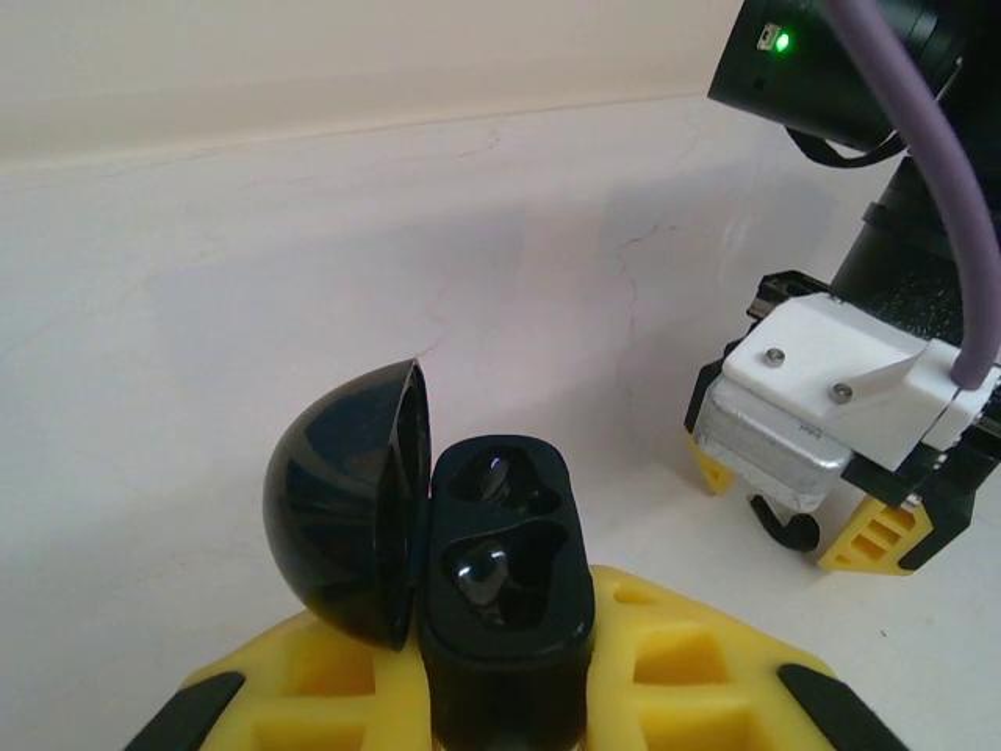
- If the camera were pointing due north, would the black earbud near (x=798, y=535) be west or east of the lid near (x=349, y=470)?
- east
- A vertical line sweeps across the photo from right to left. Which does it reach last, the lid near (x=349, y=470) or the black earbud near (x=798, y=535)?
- the lid
